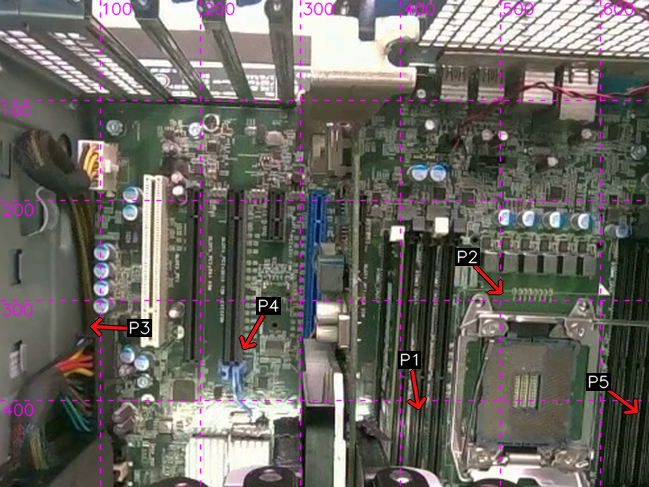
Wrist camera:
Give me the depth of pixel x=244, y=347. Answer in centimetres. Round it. 27 cm
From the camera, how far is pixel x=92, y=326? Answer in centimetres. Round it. 26 cm
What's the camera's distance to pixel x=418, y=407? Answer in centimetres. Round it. 27 cm
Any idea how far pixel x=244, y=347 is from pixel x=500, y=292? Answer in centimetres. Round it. 14 cm
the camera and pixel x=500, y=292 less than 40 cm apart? yes
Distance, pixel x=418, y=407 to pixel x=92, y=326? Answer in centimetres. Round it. 18 cm
